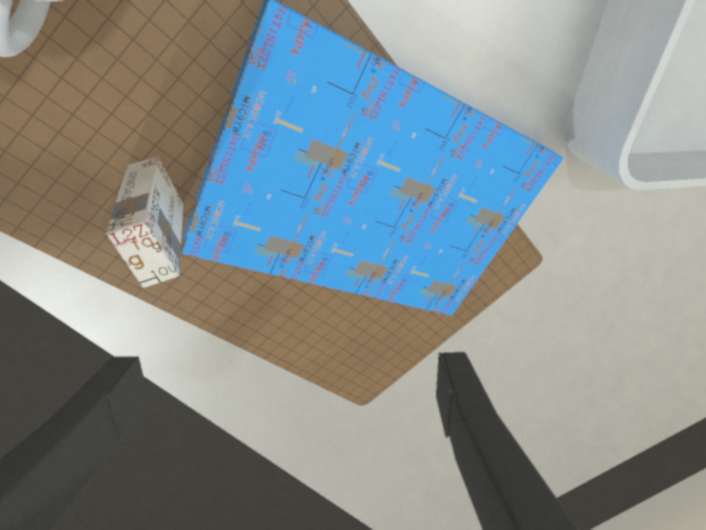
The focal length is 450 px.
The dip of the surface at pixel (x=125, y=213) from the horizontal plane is 90 deg.
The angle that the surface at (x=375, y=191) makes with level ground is 0 deg.
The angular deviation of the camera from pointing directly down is 39 deg.
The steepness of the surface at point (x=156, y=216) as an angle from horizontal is 90 deg.
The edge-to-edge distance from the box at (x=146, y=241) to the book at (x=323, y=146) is 0.007 metres.
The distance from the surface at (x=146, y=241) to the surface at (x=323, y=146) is 0.122 metres.
